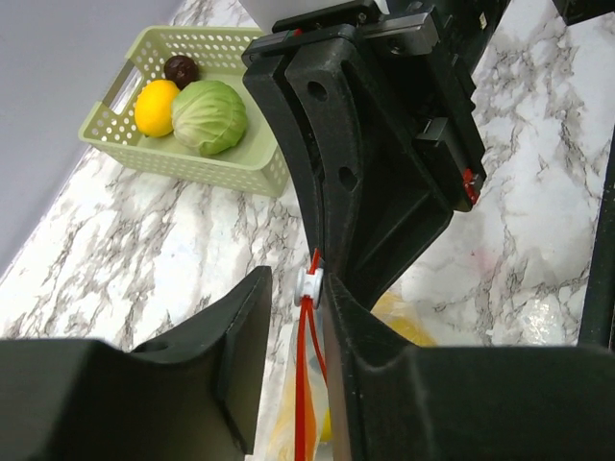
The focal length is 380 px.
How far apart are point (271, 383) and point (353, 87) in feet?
1.134

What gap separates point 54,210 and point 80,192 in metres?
0.049

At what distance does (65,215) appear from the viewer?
564 mm

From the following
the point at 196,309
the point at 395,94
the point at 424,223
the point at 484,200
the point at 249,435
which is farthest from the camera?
the point at 196,309

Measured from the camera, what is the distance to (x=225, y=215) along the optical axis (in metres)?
0.493

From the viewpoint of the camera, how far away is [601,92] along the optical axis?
434 millimetres

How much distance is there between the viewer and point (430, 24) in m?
0.107

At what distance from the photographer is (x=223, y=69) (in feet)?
1.915

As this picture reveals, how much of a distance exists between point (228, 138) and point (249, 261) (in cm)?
16.3

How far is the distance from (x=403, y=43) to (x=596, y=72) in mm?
477

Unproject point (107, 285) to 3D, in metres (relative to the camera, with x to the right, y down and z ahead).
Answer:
(-0.269, 0.067, 0.495)

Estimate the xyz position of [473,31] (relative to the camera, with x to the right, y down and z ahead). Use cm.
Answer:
(6.6, -8.2, 15.0)

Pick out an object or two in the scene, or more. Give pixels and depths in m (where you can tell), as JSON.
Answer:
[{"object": "white slider", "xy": [310, 284], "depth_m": 0.152}, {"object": "orange-red zipper", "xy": [306, 383]}]

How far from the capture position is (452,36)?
14.0 centimetres

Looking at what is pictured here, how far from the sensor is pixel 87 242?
0.533 metres

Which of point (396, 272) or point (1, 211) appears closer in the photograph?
point (396, 272)

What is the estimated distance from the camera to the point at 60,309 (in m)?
0.499

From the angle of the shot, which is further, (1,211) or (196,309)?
(1,211)
